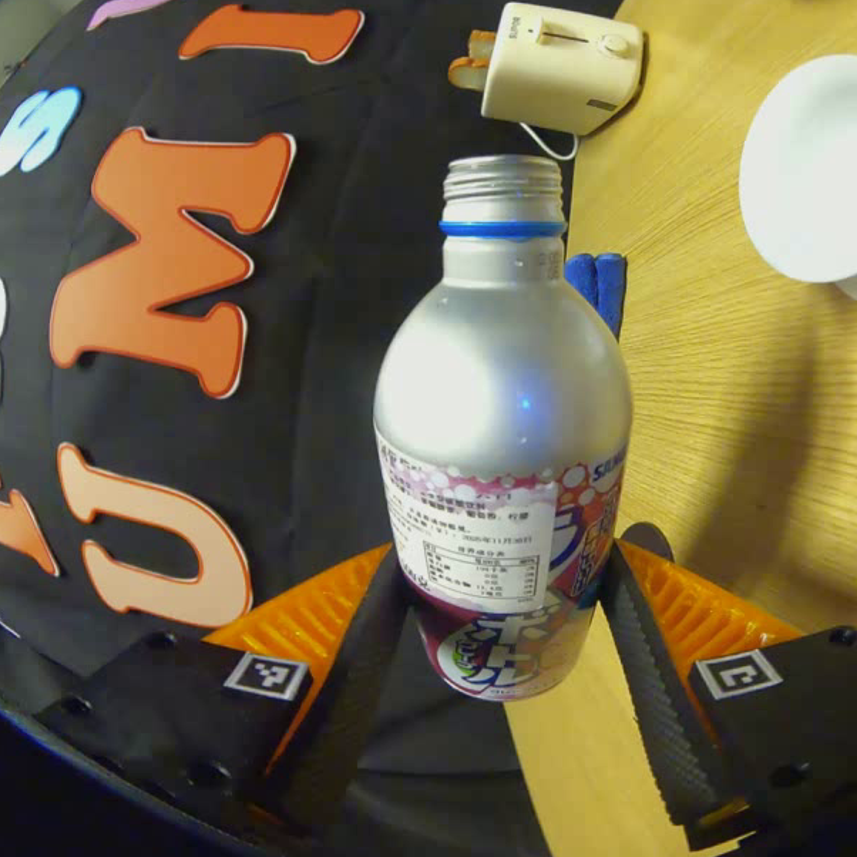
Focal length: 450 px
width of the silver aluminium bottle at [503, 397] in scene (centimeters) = 5.4
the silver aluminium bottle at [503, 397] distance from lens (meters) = 0.083
